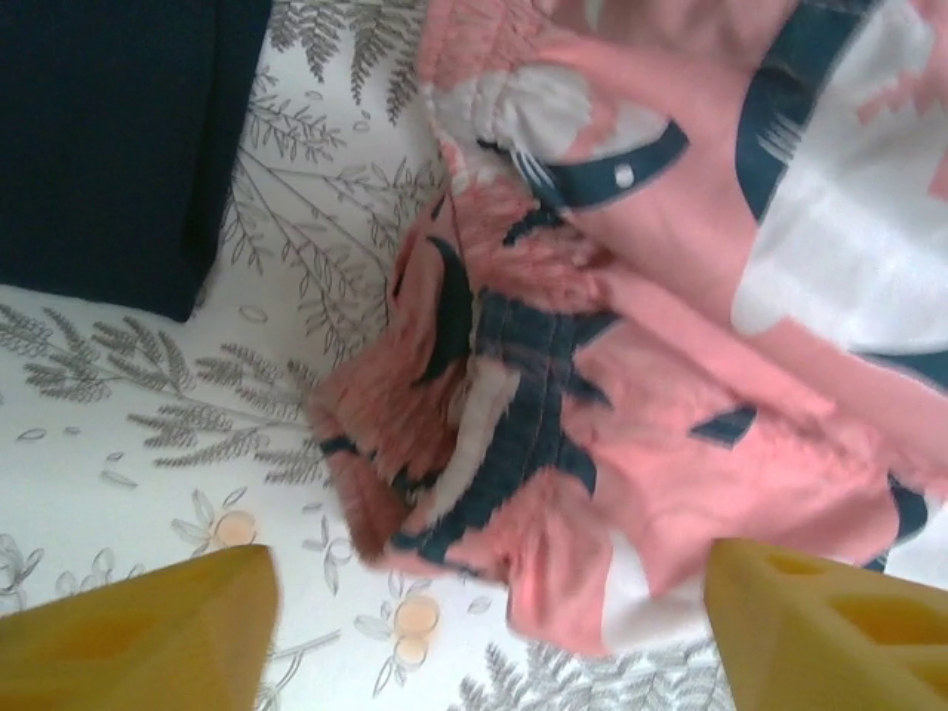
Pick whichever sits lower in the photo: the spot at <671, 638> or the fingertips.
the spot at <671, 638>
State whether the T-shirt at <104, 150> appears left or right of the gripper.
left
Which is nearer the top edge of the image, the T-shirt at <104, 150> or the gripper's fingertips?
the T-shirt at <104, 150>
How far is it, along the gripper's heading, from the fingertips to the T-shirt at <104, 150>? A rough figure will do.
~3 inches
